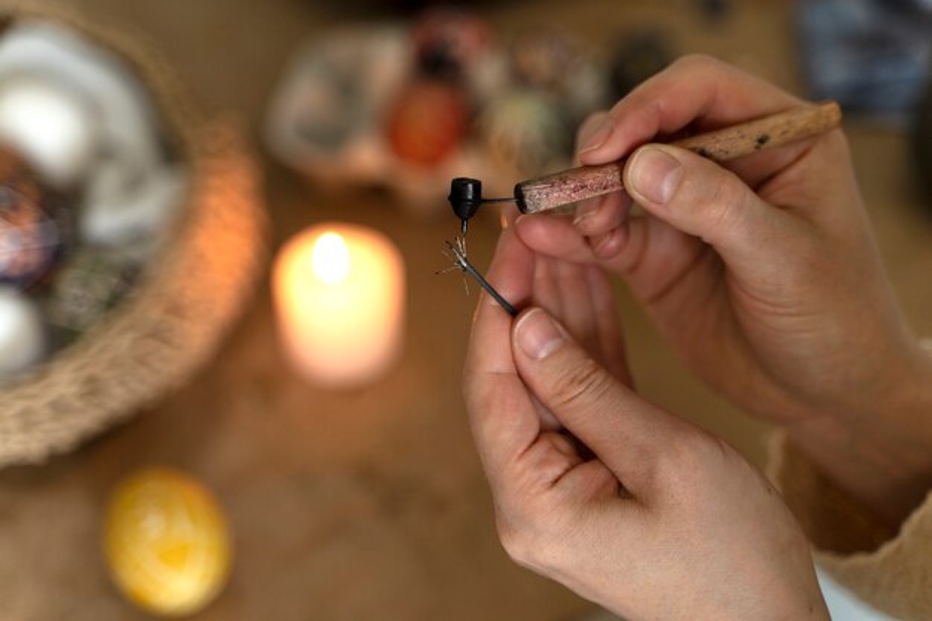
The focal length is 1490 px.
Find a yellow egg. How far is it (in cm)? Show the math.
Location: (166, 542)
Edges: (142, 471), (189, 612)
Size in pixels = sqrt((189 - 142)^2 + (612 - 471)^2) = 149 px
Physical size ≈ 5.3 cm
Distance from the camera = focal length * physical size / size in pixels = 1490 * 5.3 / 149 = 53.0 cm
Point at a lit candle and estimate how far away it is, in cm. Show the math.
Location: (340, 304)
Edges: (335, 224), (344, 386)
Size in pixels = sqrt((344 - 335)^2 + (386 - 224)^2) = 162 px
Physical size ≈ 6.6 cm
Distance from the camera = focal length * physical size / size in pixels = 1490 * 6.6 / 162 = 60.7 cm
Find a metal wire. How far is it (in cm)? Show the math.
Location: (472, 271)
Edges: (445, 241), (515, 316)
Size in pixels = sqrt((515 - 445)^2 + (316 - 241)^2) = 103 px
Physical size ≈ 3.0 cm
Distance from the camera = focal length * physical size / size in pixels = 1490 * 3.0 / 103 = 43.4 cm
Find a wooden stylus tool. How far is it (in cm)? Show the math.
Location: (697, 143)
Edges: (515, 200), (840, 110)
Size in pixels = sqrt((840 - 515)^2 + (200 - 110)^2) = 337 px
Physical size ≈ 9.7 cm
Distance from the camera = focal length * physical size / size in pixels = 1490 * 9.7 / 337 = 42.9 cm
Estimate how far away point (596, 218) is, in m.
0.464
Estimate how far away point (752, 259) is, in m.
0.444
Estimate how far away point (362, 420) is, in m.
0.608
